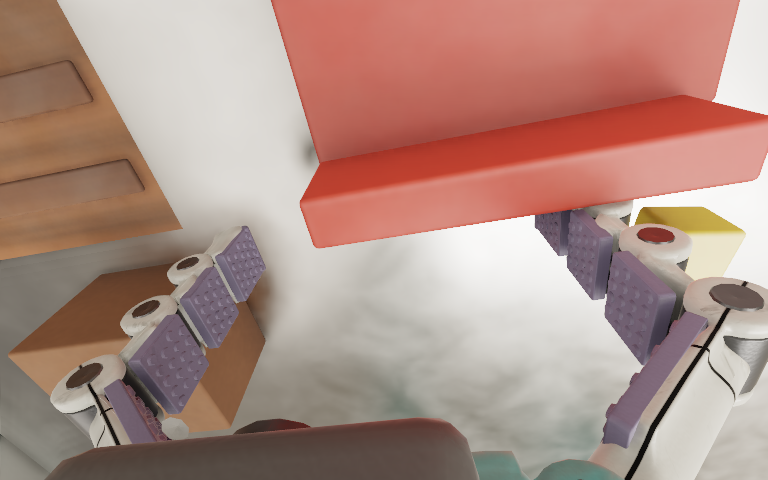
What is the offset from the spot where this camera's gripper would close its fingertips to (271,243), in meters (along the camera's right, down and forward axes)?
(-0.073, 0.008, 0.078)

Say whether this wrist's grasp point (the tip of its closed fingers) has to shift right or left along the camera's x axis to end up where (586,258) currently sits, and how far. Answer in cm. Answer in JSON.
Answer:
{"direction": "right", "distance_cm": 5.7}

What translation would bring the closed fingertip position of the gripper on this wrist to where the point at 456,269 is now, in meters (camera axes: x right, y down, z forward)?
(0.045, 0.025, 0.084)

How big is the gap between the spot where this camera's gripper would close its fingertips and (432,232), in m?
0.076

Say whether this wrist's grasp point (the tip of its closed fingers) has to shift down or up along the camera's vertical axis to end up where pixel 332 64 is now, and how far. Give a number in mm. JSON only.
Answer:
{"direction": "up", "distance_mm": 52}

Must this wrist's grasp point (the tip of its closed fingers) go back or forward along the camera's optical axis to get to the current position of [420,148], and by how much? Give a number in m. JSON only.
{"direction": "back", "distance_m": 0.023}

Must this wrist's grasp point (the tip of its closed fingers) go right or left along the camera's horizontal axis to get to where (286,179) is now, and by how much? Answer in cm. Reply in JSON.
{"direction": "left", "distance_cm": 5.8}

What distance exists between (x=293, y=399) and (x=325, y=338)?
8.2 centimetres

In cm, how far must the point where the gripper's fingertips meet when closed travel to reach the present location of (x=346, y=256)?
8.7

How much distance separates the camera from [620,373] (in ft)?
0.920

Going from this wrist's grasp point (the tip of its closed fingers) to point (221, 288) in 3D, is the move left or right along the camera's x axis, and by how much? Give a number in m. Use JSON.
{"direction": "left", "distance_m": 0.060}

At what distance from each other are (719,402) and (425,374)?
0.790 feet

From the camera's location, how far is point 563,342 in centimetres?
26.5

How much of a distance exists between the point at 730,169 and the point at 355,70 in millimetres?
113

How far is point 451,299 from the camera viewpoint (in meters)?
0.247

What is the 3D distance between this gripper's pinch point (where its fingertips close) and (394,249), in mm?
79

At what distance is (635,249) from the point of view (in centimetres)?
8.8

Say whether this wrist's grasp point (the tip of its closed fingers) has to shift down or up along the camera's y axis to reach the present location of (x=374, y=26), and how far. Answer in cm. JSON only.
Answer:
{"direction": "up", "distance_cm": 6.1}

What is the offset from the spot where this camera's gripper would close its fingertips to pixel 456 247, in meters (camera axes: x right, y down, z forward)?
(0.043, 0.011, 0.075)

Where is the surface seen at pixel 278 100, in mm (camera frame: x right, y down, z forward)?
(-54, -71, 183)
